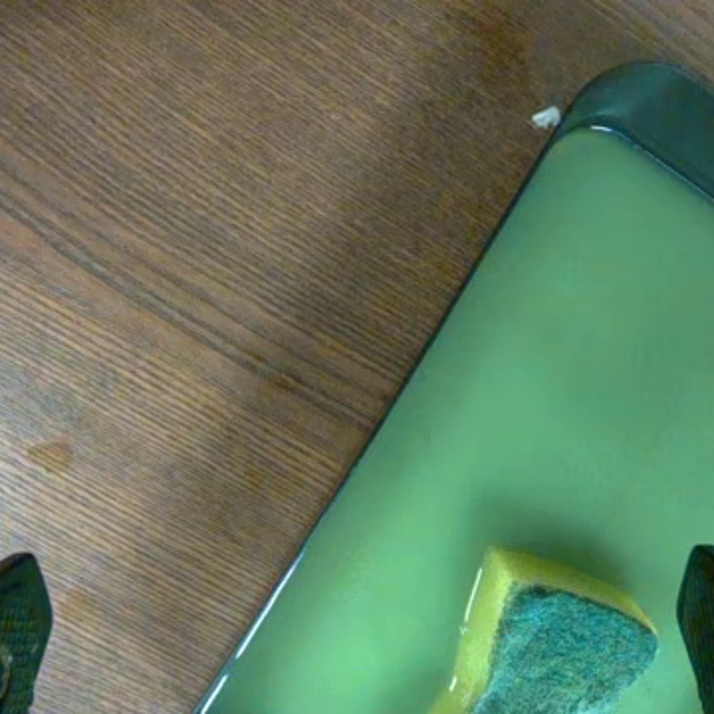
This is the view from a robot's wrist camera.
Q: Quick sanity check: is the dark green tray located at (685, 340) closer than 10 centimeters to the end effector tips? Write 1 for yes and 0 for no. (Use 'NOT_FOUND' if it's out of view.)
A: 0
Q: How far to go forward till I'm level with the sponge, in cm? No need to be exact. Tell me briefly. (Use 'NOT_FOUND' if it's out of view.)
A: Roughly 7 centimeters ahead of the tips.
